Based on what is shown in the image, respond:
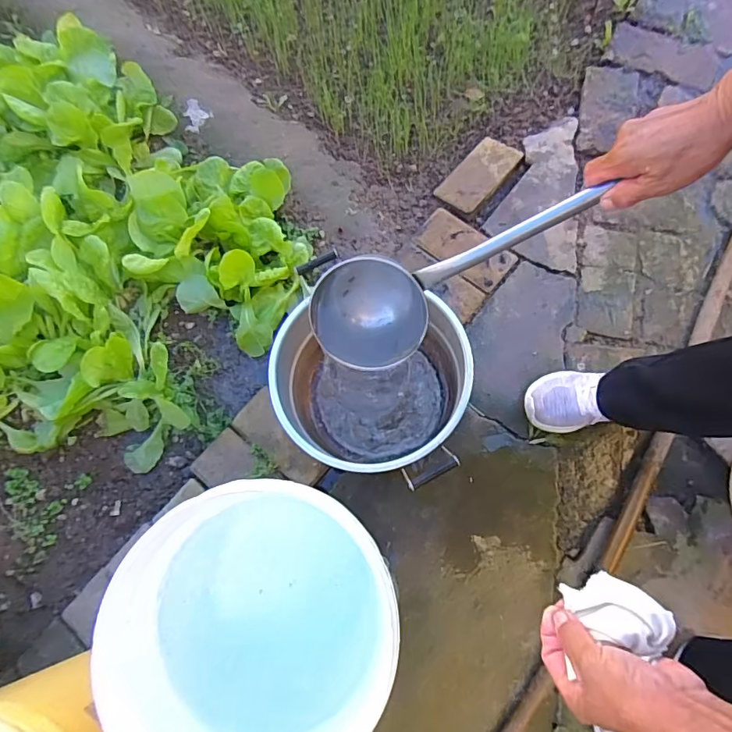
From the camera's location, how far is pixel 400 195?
98.8 cm

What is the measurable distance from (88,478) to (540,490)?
2.579 feet

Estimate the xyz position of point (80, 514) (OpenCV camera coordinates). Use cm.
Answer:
(-49.3, 25.7, 82.3)

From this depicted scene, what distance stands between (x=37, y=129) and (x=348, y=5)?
728 millimetres

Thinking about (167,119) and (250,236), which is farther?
(167,119)

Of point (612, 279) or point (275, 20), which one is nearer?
point (612, 279)

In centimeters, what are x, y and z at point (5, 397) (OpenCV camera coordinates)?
(-63.0, 5.5, 83.2)

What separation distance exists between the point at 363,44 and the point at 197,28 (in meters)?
0.381

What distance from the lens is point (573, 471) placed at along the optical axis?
0.831 metres

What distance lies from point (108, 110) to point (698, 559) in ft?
4.526

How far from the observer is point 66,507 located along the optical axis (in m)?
0.821

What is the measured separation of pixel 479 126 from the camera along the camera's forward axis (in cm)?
103.6

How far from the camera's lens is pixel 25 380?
2.769 ft

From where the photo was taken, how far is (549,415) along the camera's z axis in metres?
0.795

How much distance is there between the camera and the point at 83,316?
32.63 inches

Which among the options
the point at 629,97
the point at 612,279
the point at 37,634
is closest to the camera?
the point at 37,634

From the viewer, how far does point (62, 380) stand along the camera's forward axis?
2.839 feet

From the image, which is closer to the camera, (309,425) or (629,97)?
(309,425)

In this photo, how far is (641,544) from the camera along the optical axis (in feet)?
2.564

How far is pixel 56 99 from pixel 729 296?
4.363 ft

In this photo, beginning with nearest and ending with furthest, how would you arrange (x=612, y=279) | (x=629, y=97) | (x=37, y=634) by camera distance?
1. (x=37, y=634)
2. (x=612, y=279)
3. (x=629, y=97)

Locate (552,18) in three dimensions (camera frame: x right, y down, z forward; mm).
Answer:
(421, -784, 1073)

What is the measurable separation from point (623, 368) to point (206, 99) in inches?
37.91
